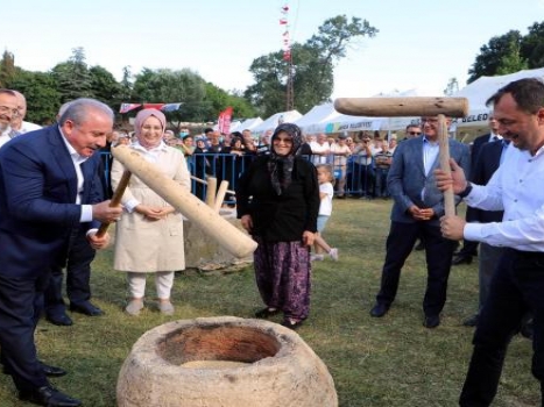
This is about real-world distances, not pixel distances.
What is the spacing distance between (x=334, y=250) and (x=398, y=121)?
32.2ft

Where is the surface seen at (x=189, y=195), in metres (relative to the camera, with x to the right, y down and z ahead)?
(-0.34, -0.03, 2.24)

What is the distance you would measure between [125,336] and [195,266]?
2.00m

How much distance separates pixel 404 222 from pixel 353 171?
32.6 feet

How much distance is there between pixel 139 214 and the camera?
15.6ft

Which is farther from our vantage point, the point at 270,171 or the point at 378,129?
the point at 378,129

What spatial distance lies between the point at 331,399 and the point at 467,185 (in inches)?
59.2

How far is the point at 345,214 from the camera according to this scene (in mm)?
11381

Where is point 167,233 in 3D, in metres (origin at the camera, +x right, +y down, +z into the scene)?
(-0.94, 0.27, 4.88)

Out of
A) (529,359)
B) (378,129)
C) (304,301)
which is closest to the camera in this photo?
(529,359)

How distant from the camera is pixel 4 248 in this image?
2.95 meters

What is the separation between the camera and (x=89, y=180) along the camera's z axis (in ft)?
11.1

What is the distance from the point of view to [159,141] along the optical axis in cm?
471

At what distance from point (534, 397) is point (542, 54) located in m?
42.7

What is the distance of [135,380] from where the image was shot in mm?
2322

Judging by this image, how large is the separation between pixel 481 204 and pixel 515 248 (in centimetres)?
60

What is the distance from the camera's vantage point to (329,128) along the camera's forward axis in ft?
65.5

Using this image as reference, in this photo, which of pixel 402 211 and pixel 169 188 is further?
pixel 402 211

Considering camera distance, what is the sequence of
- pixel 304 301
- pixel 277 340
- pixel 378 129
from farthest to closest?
pixel 378 129 > pixel 304 301 > pixel 277 340

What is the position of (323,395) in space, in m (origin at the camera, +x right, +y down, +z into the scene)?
(0.23, 0.87, 2.41)

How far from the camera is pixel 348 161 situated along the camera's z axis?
14650mm

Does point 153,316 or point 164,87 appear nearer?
point 153,316

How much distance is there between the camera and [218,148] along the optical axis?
11.7 meters
